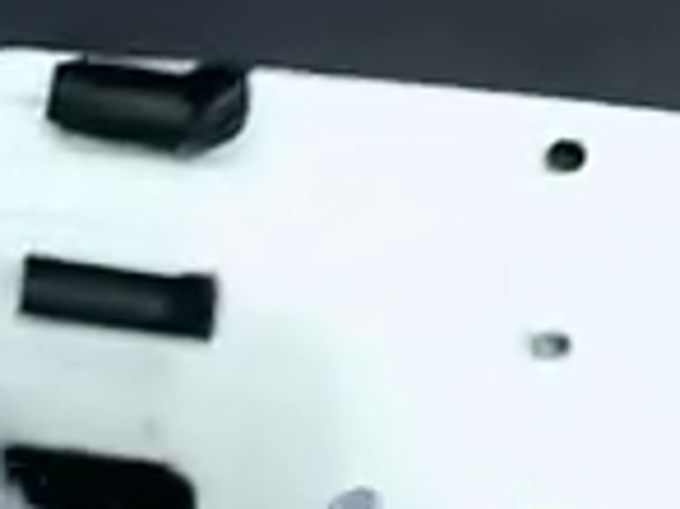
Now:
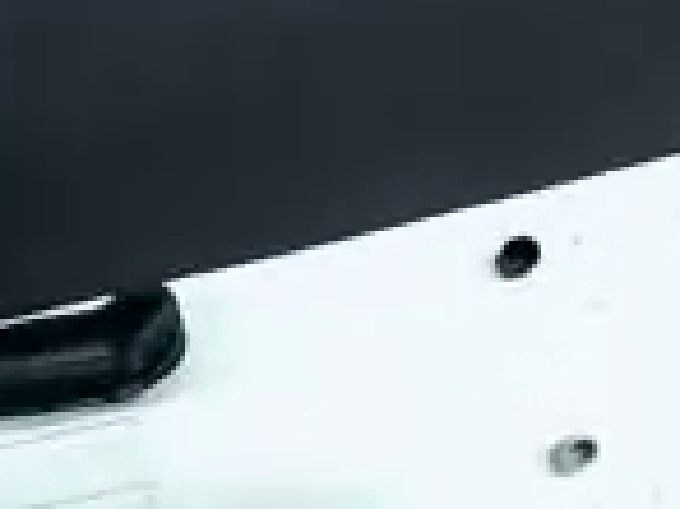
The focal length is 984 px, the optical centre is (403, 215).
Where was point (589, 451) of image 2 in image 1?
[564, 348]
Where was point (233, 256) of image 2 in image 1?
[319, 66]
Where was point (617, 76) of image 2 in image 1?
out of view
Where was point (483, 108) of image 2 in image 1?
[590, 19]
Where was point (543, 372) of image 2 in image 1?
[548, 265]
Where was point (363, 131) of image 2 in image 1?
[476, 0]
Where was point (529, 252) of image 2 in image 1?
[576, 156]
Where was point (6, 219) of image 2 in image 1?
out of view
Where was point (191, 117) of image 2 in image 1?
out of view
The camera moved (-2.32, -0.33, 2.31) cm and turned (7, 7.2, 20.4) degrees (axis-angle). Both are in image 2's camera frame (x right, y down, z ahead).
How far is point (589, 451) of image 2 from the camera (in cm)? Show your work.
Match in image 1: (564, 348)
Lens distortion: too large to triangulate
Depth ≈ 27.5 cm
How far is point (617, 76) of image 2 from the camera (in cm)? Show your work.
Match in image 1: out of view, so can't triangulate
Depth ≈ 31.9 cm
